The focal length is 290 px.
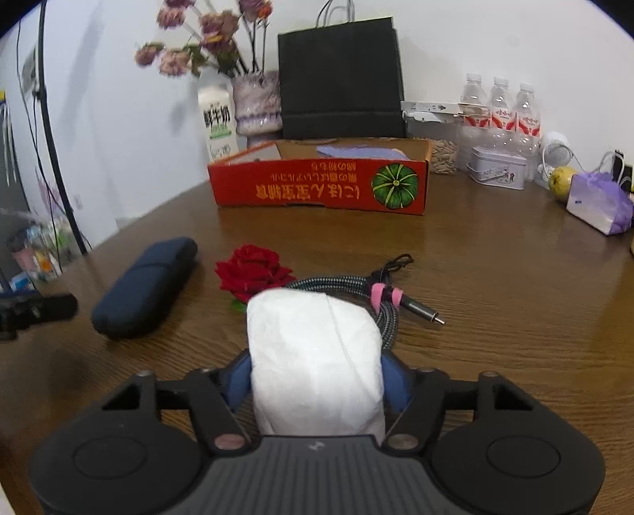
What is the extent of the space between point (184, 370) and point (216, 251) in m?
0.17

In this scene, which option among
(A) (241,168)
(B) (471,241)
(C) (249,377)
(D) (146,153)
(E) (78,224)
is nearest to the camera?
(C) (249,377)

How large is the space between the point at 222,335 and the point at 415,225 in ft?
0.80

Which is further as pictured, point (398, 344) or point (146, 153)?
point (146, 153)

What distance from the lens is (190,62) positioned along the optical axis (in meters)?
0.46

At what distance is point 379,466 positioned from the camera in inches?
1.90

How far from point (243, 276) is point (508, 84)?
2.203 ft

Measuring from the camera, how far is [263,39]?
1.745 feet

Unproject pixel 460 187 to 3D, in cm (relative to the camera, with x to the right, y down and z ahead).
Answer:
(24.5, -17.0, 44.6)

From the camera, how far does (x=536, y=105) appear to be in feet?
1.32

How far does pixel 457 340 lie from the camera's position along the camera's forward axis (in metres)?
0.18

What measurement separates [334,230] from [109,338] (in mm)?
260

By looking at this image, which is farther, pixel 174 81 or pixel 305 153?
pixel 174 81

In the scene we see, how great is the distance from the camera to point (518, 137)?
0.45 metres

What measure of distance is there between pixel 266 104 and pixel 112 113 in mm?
793

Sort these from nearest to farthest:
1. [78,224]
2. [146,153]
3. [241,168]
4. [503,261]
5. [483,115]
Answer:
[503,261], [241,168], [483,115], [146,153], [78,224]

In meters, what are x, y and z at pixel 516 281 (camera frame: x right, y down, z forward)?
(0.180, -0.004, 0.225)

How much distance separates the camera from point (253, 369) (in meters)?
0.12

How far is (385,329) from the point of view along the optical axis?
17.8 centimetres

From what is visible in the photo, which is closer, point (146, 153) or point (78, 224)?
point (146, 153)

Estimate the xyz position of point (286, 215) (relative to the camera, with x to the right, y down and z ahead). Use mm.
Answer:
(-42, -94, 385)

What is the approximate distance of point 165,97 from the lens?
2.327ft

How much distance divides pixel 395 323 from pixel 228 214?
0.32 meters
